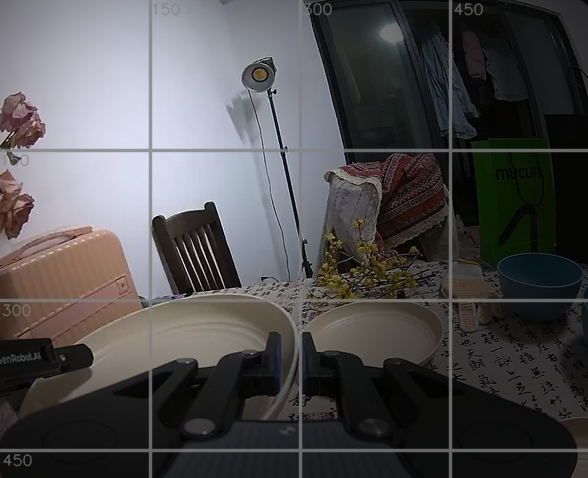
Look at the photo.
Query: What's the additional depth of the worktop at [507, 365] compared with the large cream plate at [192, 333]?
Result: Something like 5.8 centimeters.
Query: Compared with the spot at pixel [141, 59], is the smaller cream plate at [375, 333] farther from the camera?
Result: No
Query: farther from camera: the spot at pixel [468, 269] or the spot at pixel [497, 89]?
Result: The spot at pixel [497, 89] sits farther back.
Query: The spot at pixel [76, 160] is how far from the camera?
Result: It's roughly 60.8 centimeters from the lens.
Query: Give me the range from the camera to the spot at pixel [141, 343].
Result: It's roughly 20.4 centimeters from the lens.
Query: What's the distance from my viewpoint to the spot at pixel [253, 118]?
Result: 191.0 centimeters or so.
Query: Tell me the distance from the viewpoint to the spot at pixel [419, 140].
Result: About 191.9 centimeters from the camera.
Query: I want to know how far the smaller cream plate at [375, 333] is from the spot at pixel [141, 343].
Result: The distance is about 32.5 centimeters.
